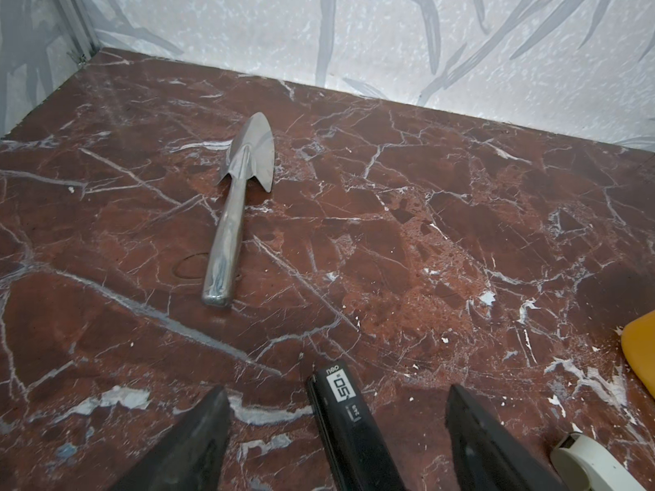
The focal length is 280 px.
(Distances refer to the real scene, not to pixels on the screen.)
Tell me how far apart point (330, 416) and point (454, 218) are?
0.28m

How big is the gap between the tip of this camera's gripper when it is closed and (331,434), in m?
0.13

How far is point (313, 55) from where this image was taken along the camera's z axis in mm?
491

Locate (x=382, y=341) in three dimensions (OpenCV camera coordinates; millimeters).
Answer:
(51, 82, 253)

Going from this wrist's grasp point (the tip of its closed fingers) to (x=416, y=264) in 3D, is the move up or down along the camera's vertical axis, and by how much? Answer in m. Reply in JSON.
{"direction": "up", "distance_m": 0.031}

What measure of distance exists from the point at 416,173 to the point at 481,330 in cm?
22.0

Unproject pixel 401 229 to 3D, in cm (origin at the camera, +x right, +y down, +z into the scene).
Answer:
(9.1, -1.9, 33.4)

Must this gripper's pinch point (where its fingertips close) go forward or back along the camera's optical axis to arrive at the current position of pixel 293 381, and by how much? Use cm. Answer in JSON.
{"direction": "forward", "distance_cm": 13.0}

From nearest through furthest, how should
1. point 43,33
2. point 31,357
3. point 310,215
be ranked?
point 31,357 < point 310,215 < point 43,33

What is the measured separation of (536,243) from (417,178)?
0.18 m

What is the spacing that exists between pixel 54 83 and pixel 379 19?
522 mm

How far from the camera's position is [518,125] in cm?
53.5

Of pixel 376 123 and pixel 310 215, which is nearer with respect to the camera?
pixel 310 215

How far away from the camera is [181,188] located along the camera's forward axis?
317mm

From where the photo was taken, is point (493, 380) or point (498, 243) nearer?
point (493, 380)

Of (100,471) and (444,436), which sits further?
(444,436)

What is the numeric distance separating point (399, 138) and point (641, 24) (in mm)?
452

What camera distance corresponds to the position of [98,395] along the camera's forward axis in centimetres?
20.2

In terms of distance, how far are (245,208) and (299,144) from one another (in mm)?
135

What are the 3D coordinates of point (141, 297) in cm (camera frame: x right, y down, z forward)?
(-16.0, 4.2, 24.4)

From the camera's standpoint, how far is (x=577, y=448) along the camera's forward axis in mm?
204

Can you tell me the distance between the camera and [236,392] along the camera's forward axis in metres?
0.21

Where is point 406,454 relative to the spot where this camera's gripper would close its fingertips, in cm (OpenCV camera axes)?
(5.8, 9.8, 11.4)

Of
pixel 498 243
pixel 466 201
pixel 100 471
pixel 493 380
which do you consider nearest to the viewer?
pixel 100 471

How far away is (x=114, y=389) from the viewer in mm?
205

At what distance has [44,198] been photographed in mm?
283

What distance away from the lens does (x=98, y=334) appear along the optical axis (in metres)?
0.22
